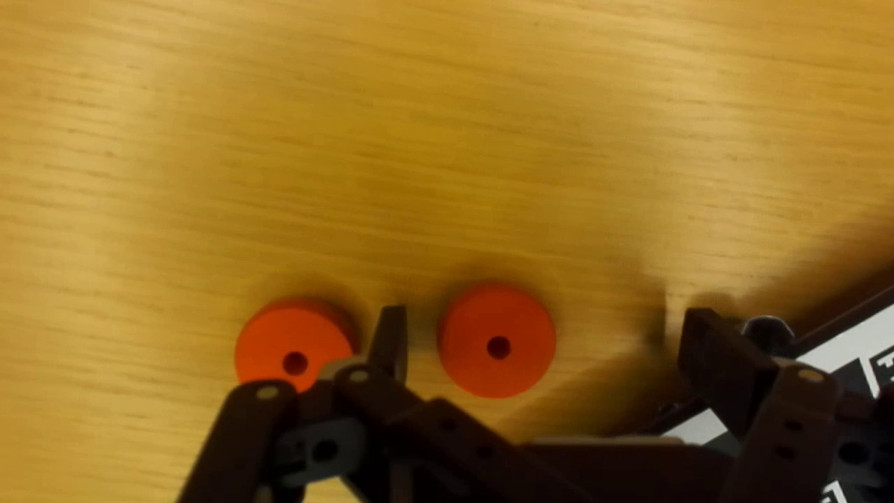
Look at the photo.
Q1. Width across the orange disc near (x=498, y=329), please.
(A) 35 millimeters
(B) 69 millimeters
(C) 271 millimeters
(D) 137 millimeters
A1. (A)

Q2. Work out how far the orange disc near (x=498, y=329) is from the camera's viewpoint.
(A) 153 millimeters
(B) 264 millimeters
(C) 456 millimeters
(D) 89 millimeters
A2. (A)

